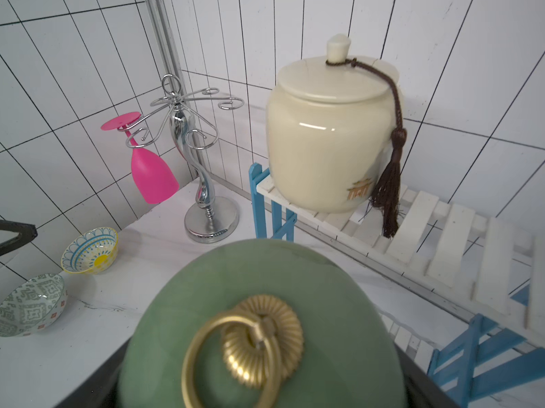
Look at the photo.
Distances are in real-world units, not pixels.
- point-to-point distance the spot at [411, 199]–the spot at [70, 37]: 67.5 cm
- the spot at [508, 233] camera range: 22.2 cm
- the spot at [411, 199] depth value: 26.8 cm
- camera-to-spot at [119, 257] distance: 55.8 cm
- depth to the spot at [241, 167]: 67.6 cm
- sensor-to-spot at [70, 37] distance: 44.7 cm
- lens-to-spot at [386, 69] distance: 19.0 cm
- sensor-to-spot at [31, 232] distance: 26.2 cm
